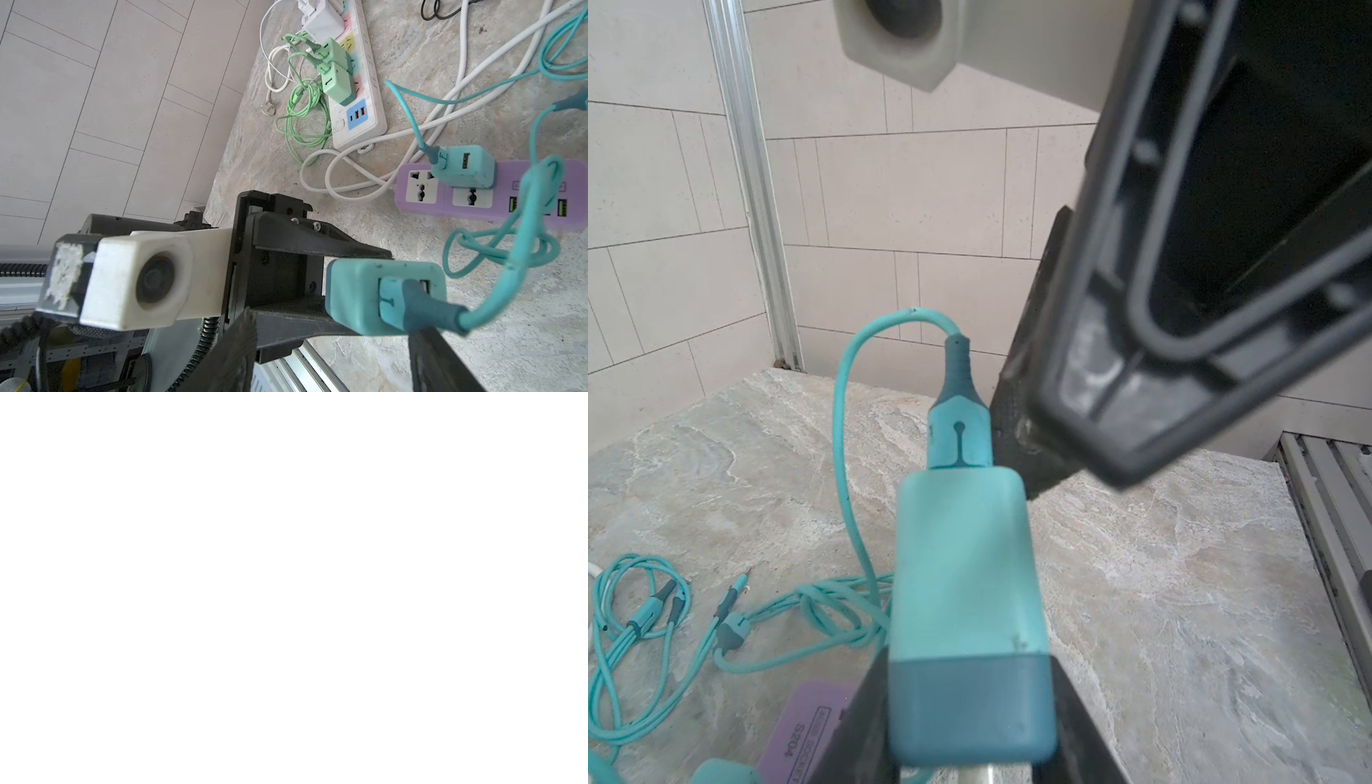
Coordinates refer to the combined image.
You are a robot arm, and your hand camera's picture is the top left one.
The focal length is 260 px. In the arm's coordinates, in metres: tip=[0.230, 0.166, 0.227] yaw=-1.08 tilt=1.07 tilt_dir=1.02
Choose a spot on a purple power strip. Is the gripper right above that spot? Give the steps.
Purple power strip: at (574, 185)
Going straight down, the gripper lands at: (344, 325)
Gap right in the picture ≈ 0.088 m
Gap up in the picture ≈ 0.080 m
Picture right, in the arm's axes = (cos(yaw), sin(yaw)) = (cos(-1.08), sin(-1.08)) = (0.471, -0.882)
Picture up, in the arm's axes = (-sin(yaw), cos(yaw)) = (0.882, 0.471)
Move = gap right · picture right + gap up · picture up = 0.088 · (0.471, -0.882) + 0.080 · (0.882, 0.471) = (0.112, -0.040) m
Goal = tip + move = (0.230, 0.166) + (0.112, -0.040) = (0.342, 0.126) m
Length of the move = √(0.112² + (-0.040)²) = 0.119 m
Lined up (within 0.02 m)? 0.119 ≥ 0.02, so no
